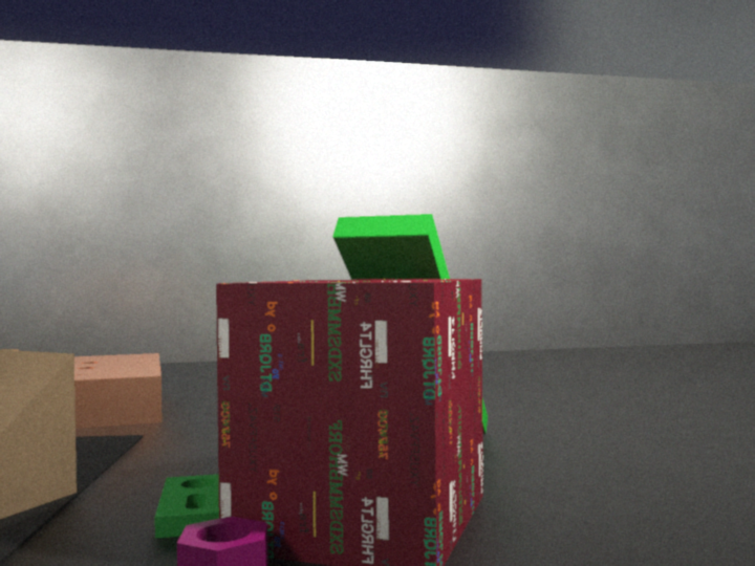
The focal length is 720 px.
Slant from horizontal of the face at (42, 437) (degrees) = 90
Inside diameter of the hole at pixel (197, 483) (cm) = 1.7
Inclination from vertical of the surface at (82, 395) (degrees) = 0
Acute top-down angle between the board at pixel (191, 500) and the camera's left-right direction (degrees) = 78
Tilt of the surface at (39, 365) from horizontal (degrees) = 37
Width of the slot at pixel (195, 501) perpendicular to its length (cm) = 0.9
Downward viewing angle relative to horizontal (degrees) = 1
